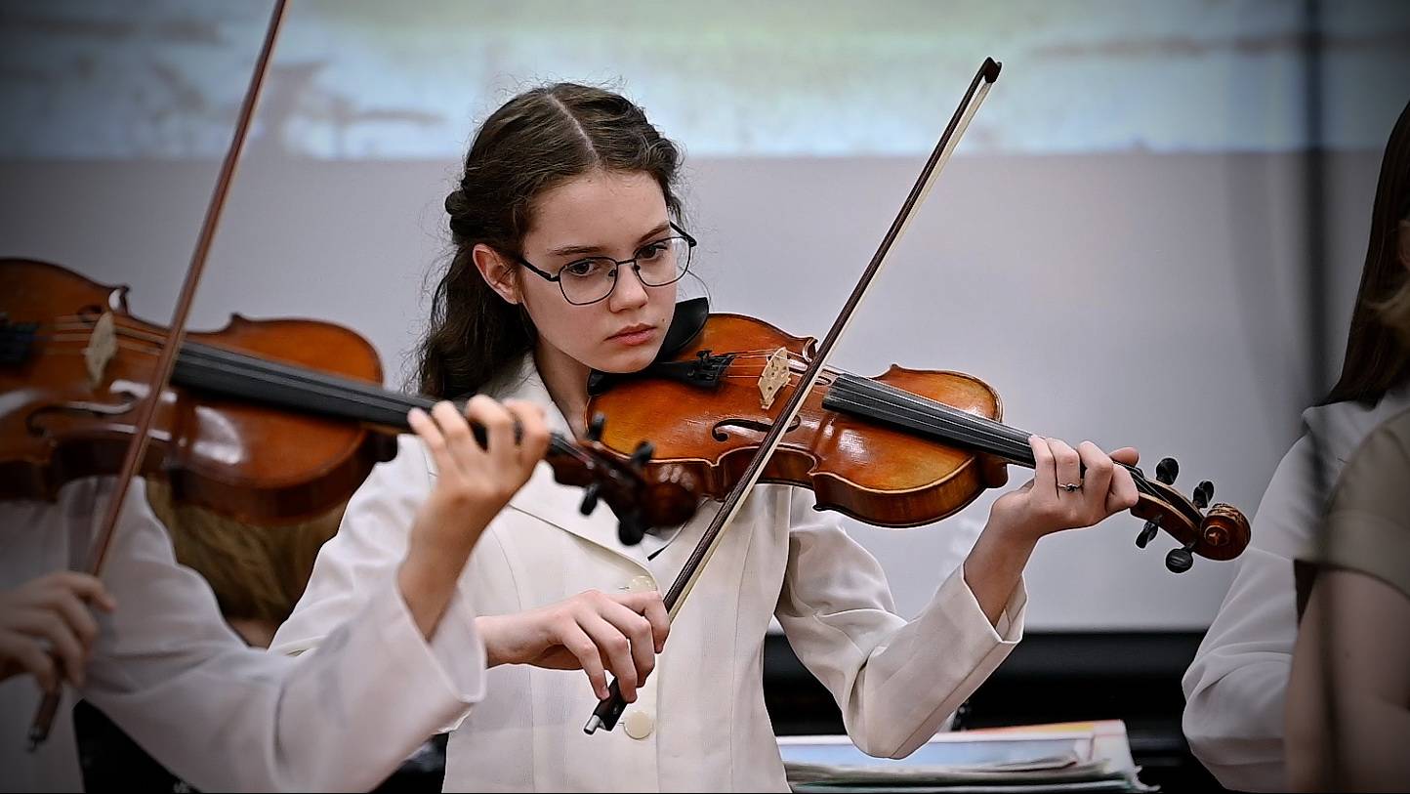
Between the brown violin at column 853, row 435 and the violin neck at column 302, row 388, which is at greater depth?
brown violin
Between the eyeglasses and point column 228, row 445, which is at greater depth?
eyeglasses
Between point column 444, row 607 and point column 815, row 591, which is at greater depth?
point column 815, row 591
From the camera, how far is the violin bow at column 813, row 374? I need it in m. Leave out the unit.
1.74
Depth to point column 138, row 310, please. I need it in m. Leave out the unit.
1.55
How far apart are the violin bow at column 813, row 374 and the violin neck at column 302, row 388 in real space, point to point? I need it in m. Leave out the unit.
0.43
